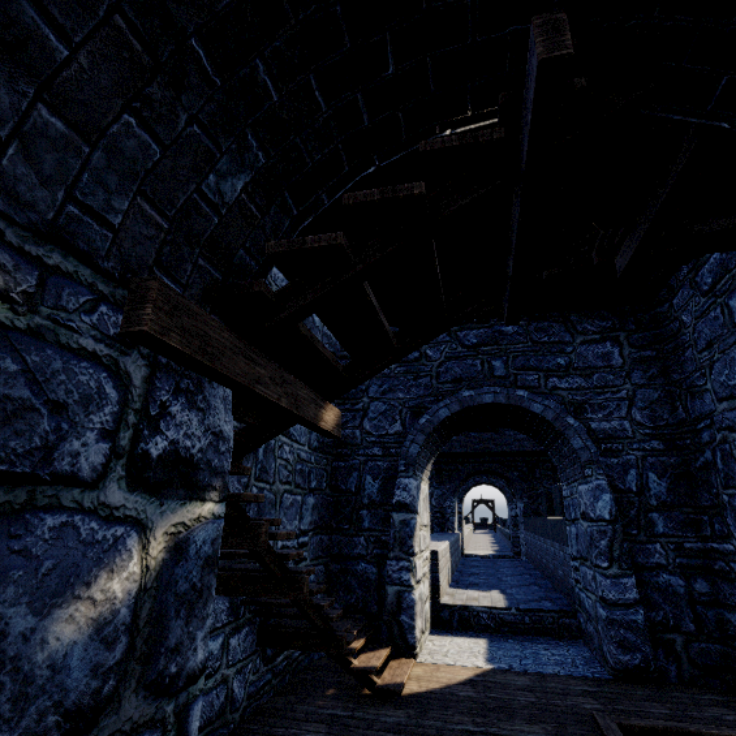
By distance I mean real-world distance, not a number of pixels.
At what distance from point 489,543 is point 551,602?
92.2 ft

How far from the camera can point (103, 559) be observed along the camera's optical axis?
1.27m

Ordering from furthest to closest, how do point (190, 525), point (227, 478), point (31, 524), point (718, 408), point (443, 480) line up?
point (443, 480), point (718, 408), point (227, 478), point (190, 525), point (31, 524)

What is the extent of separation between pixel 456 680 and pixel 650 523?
12.3 feet

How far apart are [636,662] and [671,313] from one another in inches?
209

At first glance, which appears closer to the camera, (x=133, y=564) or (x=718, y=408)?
(x=133, y=564)

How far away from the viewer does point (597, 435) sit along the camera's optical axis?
6.88 m

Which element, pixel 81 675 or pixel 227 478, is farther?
pixel 227 478

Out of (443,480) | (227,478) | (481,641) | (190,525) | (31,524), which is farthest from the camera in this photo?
(443,480)

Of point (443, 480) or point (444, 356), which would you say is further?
point (443, 480)

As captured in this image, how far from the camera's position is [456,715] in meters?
4.69

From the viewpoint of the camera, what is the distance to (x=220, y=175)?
1.68 metres

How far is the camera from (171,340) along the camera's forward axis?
4.50ft

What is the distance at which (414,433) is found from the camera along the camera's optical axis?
758 cm

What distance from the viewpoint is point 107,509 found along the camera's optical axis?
129 cm

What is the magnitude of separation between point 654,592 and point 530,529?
9.22 m

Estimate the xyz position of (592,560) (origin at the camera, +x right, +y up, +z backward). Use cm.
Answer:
(356, -307, -644)

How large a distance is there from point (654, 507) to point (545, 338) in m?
3.26

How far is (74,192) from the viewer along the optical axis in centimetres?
124

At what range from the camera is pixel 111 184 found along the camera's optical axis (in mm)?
1339

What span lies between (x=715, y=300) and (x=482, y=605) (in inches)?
270

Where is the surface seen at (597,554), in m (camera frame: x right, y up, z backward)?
(3.51, -2.85, -6.20)

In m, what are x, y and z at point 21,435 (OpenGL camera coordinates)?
(-0.87, -0.17, -1.07)
